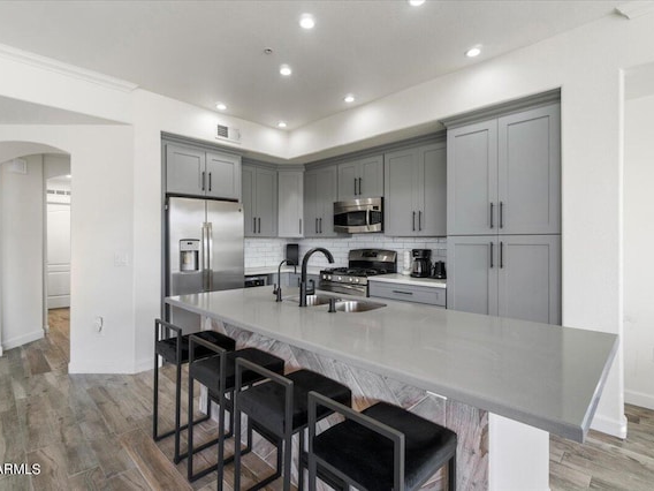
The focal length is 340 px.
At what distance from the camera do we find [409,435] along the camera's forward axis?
1167 millimetres

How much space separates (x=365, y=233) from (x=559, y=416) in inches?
146

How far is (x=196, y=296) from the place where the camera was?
2446 mm

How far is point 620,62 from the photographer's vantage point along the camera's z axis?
2.32m

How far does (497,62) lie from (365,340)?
2.71 m

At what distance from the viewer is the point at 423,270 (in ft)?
12.7

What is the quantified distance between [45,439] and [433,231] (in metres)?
3.60

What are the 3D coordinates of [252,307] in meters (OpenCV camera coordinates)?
(-0.45, 0.37, 2.06)

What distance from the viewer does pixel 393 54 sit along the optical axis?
282 centimetres

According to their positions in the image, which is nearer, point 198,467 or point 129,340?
point 198,467

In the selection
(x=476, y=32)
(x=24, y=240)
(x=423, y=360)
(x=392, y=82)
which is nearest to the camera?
(x=423, y=360)

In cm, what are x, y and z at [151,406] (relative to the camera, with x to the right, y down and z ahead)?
(-140, 128, 275)

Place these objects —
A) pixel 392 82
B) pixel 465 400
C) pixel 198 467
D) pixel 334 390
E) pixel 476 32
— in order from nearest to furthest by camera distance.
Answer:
pixel 465 400
pixel 334 390
pixel 198 467
pixel 476 32
pixel 392 82

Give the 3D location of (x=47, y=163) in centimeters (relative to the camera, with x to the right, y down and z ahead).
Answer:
(-377, -111, 464)

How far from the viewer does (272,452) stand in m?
2.01

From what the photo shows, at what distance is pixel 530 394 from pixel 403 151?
3359mm

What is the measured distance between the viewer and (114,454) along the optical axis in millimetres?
2110

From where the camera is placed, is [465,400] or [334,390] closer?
[465,400]

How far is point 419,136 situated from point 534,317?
83.2 inches

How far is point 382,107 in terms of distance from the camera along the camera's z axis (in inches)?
144

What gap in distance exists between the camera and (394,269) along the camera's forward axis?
4304 mm

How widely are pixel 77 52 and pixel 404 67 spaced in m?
2.73

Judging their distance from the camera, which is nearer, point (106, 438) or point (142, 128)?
point (106, 438)
